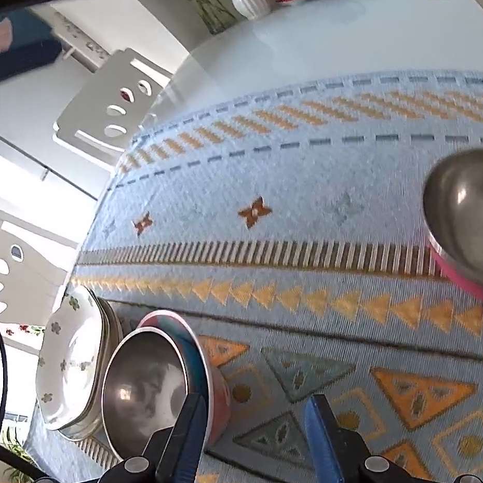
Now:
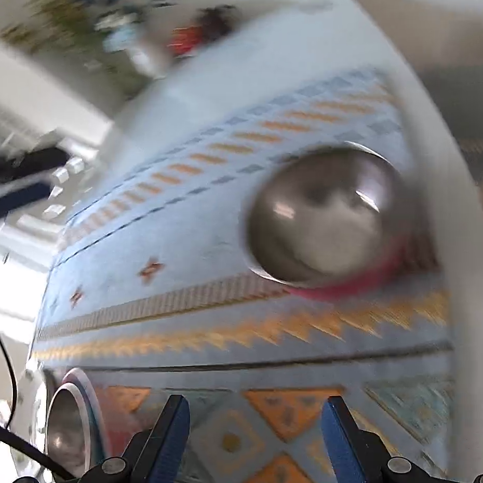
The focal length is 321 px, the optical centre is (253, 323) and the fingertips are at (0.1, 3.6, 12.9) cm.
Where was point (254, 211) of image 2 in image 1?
[432, 187]
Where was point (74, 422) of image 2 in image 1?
[148, 372]
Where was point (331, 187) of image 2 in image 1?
out of view
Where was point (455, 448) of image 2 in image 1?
out of view
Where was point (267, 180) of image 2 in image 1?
[441, 158]
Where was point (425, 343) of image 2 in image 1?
out of view
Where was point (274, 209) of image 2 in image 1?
[449, 191]
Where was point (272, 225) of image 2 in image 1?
[446, 204]
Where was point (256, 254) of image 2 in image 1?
[431, 227]
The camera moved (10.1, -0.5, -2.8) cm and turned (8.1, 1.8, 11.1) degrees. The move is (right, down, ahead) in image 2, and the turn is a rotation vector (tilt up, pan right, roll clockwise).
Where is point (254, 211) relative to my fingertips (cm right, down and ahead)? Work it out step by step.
Same point in image 1: (432, 187)
Lens distortion: too large to triangulate
Depth by eye ≈ 23.3 cm
Right of the camera ≈ 0.1 cm
Down from the camera ≈ -8.5 cm
Offset = (right, down, depth) − fingertips = (0.1, -8.5, 23.3) − (0.1, 3.6, 12.9) = (0.0, -12.1, 10.4) cm
Between the fingers? no
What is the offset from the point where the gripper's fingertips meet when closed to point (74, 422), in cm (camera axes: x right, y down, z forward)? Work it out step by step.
Same point in image 1: (148, 372)
Lens distortion: too large to triangulate
Depth by eye ≈ 28.2 cm
Right of the camera ≈ -18.4 cm
Down from the camera ≈ 10.2 cm
Offset = (right, down, depth) − fingertips = (-18.4, 10.2, 28.2) − (0.1, 3.6, 12.9) = (-18.5, 6.6, 15.3) cm
Between the fingers? no
